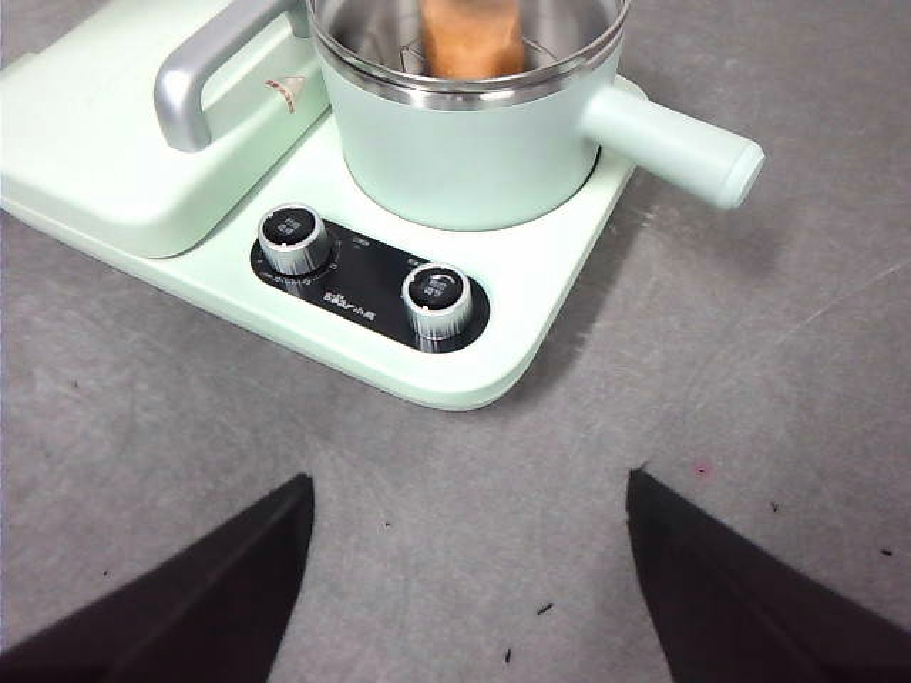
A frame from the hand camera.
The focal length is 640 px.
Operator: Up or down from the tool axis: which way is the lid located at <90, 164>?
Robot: Up.
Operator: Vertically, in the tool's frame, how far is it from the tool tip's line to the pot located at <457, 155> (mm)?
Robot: Up 43 mm.
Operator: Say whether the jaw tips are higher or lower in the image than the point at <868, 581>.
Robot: Higher.
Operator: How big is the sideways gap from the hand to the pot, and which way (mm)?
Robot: Left 5 mm.
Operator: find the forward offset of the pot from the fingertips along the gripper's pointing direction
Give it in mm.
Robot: 210 mm.
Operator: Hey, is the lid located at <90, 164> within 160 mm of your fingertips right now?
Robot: No.
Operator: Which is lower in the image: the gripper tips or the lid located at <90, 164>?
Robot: The gripper tips.
